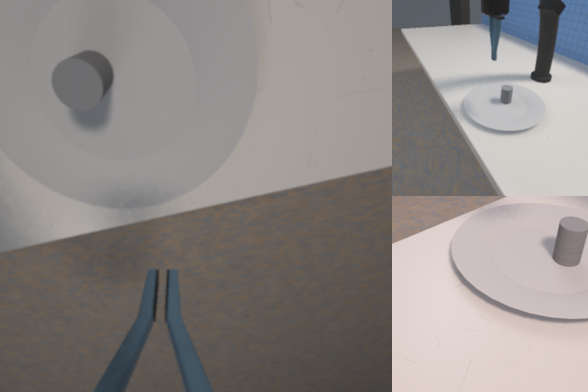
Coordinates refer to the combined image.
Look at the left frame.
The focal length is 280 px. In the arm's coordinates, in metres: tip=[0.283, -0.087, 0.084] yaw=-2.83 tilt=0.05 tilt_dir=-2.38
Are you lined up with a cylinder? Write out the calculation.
Cylinder: pixel (83, 80)
Where the gripper would land: (164, 145)
Offset right in the picture ≈ -0.060 m
Offset up in the picture ≈ 0.075 m
Picture right, in the arm's axes = (cos(yaw), sin(yaw)) = (cos(-2.83), sin(-2.83)) = (-0.952, -0.307)
Picture up, in the arm's axes = (-sin(yaw), cos(yaw)) = (0.307, -0.952)
Move = offset right * picture right + offset up * picture up = -0.060 * (-0.952, -0.307) + 0.075 * (0.307, -0.952) = (0.080, -0.053) m
Goal = tip + move = (0.283, -0.087) + (0.080, -0.053) = (0.363, -0.140) m
Distance to move = sqrt(0.080^2 + (-0.053)^2) = 0.096 m
Lined up (within 0.02 m)? 0.096 >= 0.02, so no
